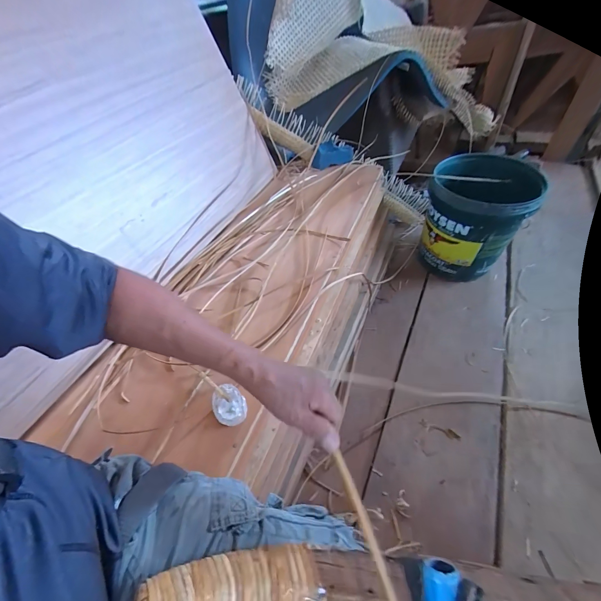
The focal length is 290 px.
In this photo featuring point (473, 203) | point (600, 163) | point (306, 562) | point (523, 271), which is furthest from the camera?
point (600, 163)

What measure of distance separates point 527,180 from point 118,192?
1155 mm

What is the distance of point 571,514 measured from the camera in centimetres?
59.5

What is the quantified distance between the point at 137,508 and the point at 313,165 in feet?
3.259

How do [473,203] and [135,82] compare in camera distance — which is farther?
[473,203]

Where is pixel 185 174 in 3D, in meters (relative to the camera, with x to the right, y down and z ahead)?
(-0.284, -0.310, 0.711)

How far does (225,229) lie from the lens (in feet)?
2.573

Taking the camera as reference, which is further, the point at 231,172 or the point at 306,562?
the point at 231,172

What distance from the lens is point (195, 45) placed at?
684mm

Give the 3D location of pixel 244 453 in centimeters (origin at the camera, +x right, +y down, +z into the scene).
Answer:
(-9.5, 25.9, 48.5)

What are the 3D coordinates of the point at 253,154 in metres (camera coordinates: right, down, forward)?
(-0.145, -0.453, 0.891)

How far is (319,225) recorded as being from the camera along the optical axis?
2.529 feet

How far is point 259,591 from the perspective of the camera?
24.5cm

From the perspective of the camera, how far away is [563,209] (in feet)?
4.026

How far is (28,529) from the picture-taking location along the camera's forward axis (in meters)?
0.207

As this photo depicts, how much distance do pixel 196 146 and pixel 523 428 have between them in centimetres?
108.8

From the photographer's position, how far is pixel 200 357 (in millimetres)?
333

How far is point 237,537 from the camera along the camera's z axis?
314mm

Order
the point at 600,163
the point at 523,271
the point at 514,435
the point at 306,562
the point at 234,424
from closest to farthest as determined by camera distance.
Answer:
the point at 306,562
the point at 234,424
the point at 514,435
the point at 523,271
the point at 600,163

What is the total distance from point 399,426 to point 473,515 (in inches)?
8.45

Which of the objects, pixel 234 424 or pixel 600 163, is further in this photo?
pixel 600 163

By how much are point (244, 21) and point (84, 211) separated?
82.3 centimetres

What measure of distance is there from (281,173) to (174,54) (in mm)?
398
